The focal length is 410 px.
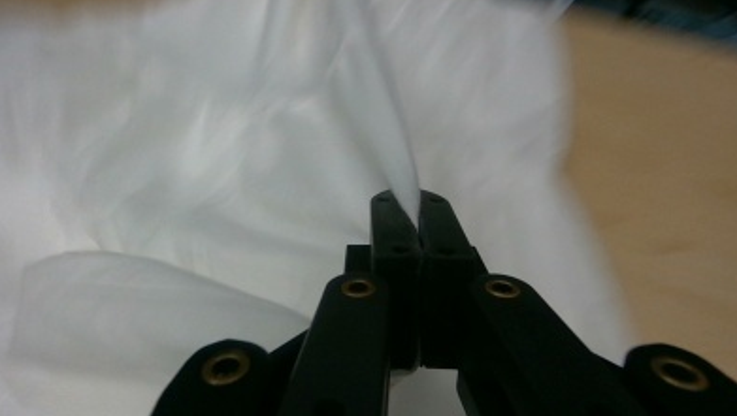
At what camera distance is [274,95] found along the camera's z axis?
0.937 ft

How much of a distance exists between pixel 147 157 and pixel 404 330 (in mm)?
237

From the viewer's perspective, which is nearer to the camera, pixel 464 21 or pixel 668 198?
pixel 668 198

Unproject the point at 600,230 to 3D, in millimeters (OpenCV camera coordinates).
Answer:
(130, 13, 231)

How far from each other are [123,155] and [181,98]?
0.058 m

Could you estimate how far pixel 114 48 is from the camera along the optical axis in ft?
1.058

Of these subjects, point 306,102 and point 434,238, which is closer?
point 434,238

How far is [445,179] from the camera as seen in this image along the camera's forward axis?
26.0 centimetres

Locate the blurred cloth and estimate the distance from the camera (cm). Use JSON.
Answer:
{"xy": [200, 149], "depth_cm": 26.1}

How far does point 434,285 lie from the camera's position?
0.260 ft

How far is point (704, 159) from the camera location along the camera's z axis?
26.7 cm

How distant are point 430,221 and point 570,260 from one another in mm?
158

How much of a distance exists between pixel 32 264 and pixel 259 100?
16.2 cm

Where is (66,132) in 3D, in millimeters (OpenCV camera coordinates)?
(-205, -51, 274)

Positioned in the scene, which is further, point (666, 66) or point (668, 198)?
point (666, 66)

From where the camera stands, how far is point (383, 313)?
0.067 meters

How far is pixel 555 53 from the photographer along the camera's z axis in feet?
1.139

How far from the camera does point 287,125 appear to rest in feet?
0.890
